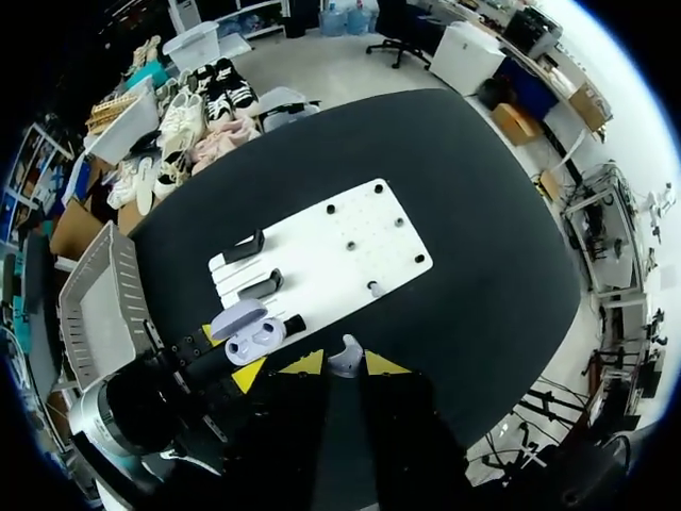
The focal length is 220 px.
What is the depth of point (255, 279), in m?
0.295
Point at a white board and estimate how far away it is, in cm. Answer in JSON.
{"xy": [327, 277], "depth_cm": 30.2}
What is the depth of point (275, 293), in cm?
29.3
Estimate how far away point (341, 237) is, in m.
0.312
